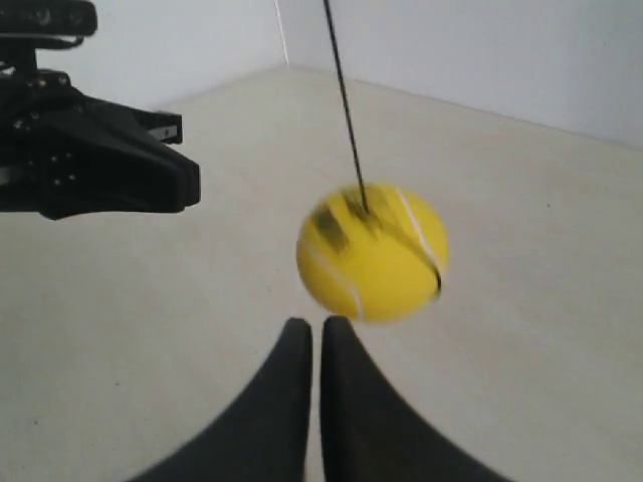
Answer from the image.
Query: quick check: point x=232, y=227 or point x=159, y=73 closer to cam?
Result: Point x=232, y=227 is closer to the camera.
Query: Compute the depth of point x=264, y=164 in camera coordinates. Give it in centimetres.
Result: I'd say 65.6 cm.
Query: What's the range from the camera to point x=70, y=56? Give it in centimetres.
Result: Maybe 83.2 cm.
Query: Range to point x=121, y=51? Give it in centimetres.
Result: 87.5 cm.
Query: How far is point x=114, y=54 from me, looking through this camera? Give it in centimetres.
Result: 87.0 cm.
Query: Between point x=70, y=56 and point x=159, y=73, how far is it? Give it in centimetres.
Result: Looks like 15.0 cm.
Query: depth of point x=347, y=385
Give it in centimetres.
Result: Roughly 8.5 cm.
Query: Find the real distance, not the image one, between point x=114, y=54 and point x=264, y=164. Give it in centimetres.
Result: 41.6 cm or so.
